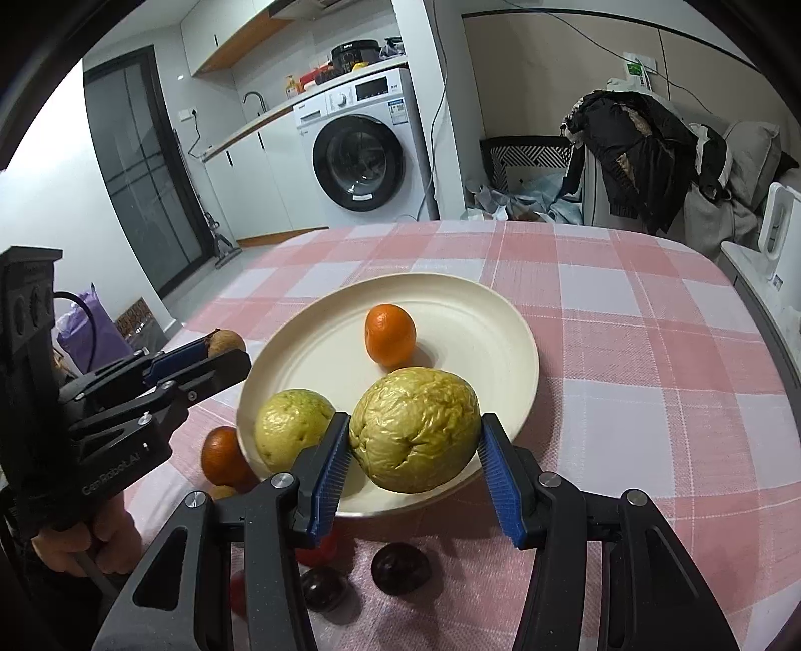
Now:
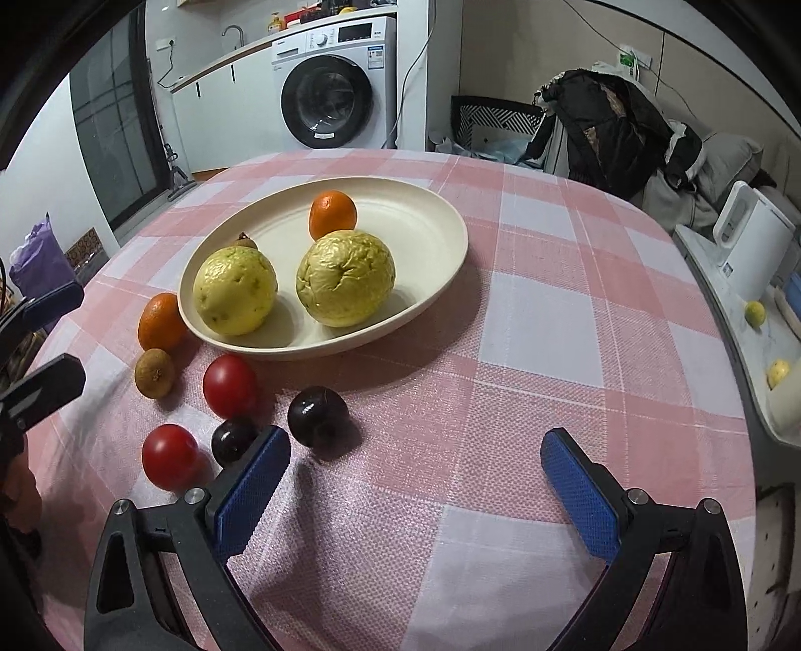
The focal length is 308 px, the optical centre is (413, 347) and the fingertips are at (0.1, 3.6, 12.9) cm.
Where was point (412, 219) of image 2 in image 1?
[474, 322]
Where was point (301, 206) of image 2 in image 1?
[353, 309]
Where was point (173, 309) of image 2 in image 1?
[234, 447]
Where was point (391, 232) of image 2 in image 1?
[454, 341]
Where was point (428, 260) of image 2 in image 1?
[498, 382]
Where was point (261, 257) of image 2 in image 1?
[321, 404]
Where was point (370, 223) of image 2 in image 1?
[428, 329]
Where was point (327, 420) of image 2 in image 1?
[412, 578]
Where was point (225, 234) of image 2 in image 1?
[278, 348]
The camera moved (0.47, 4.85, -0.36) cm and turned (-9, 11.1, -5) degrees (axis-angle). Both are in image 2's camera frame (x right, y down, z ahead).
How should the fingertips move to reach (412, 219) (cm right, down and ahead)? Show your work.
In image 1: (474, 322)
Lens distortion: too large to triangulate
Depth by eye ~ 22.4 cm
Right of the camera ~ -0.1 cm
Down from the camera ~ -9.9 cm
Offset = (right, down, depth) - fingertips = (-0.1, -9.9, 22.4) - (0.1, 3.6, 12.9) = (-0.2, -13.5, 9.5) cm
Is that point where the fingertips would close? no
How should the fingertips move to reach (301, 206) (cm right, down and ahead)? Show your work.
In image 1: (353, 309)
Lens distortion: too large to triangulate
Depth by eye ~ 24.4 cm
Right of the camera ~ -10.2 cm
Down from the camera ~ -12.8 cm
Offset = (right, down, depth) - fingertips = (-10.2, -12.8, 24.4) - (0.1, 3.6, 12.9) = (-10.3, -16.4, 11.5) cm
Is that point where the fingertips would close? no
